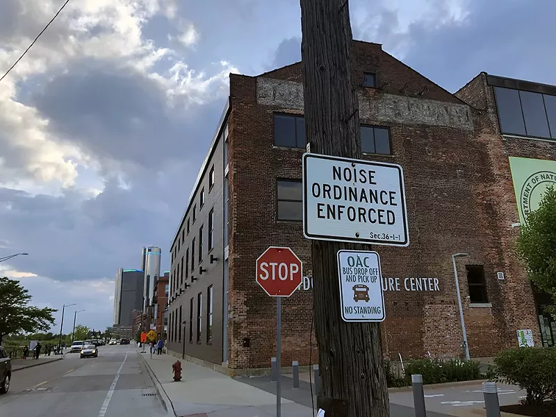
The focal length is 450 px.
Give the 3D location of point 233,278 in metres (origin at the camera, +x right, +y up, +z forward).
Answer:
(-1.77, -2.80, 18.02)

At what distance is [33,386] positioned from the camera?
1773 centimetres

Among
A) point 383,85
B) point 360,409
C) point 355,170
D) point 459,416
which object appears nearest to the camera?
point 360,409

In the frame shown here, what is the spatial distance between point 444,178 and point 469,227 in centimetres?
261

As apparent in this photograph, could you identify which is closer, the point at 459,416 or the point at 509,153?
the point at 459,416

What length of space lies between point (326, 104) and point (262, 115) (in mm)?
17447

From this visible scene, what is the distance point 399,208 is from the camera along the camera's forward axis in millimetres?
3189

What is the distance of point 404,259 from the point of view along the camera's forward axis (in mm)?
20000

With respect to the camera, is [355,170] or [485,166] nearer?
[355,170]

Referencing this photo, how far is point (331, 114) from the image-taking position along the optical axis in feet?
10.9

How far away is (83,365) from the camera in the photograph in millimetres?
31906

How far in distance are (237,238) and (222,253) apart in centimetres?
271

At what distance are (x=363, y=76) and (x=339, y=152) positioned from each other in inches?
801

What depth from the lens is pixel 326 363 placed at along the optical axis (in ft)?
9.02

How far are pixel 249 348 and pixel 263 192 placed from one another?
6.43m

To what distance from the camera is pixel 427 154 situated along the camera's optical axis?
22.1m

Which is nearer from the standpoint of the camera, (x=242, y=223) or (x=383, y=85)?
(x=242, y=223)

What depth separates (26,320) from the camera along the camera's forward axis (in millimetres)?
33906

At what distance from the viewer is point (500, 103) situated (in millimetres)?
23938

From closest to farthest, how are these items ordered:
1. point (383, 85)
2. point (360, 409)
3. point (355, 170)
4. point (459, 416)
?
point (360, 409)
point (355, 170)
point (459, 416)
point (383, 85)

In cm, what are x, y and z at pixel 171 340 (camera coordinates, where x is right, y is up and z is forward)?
(-1099, -1357, 4628)

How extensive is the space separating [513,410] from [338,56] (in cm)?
785

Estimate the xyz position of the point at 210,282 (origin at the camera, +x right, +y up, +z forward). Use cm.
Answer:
(-358, -395, 2397)
